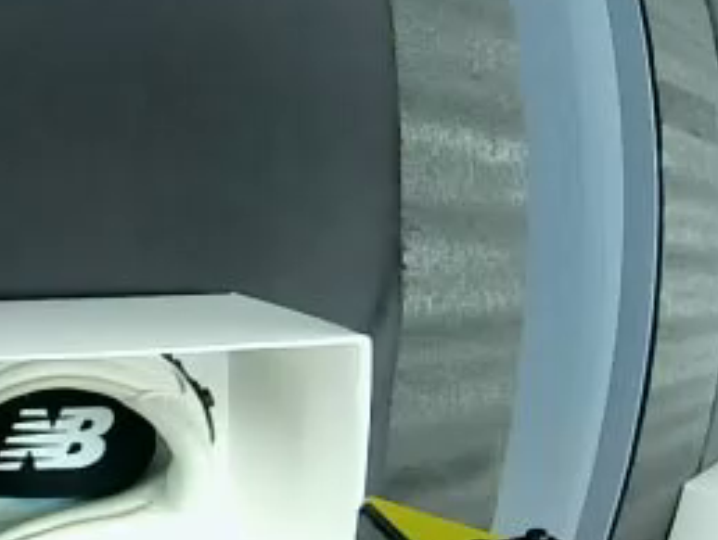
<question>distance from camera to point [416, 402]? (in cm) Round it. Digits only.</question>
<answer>41</answer>
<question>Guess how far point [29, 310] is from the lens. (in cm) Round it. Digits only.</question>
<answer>24</answer>
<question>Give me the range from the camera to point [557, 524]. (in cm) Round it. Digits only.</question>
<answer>65</answer>
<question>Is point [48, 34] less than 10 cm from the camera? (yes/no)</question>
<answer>no</answer>
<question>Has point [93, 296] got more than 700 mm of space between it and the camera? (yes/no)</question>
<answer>no</answer>
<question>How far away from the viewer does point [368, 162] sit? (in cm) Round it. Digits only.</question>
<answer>37</answer>
